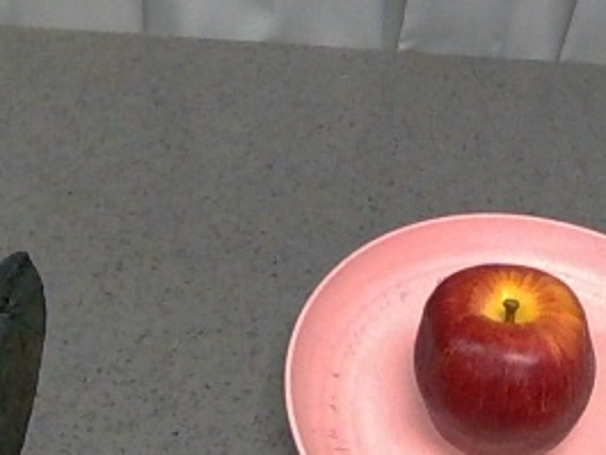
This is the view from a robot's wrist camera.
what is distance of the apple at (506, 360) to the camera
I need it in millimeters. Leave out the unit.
366
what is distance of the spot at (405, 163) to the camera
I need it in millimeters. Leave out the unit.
592
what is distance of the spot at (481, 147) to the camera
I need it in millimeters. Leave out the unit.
610
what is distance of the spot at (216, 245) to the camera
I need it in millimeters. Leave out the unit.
524
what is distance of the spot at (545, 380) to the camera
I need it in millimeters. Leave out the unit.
365
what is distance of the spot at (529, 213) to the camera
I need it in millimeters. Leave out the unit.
556
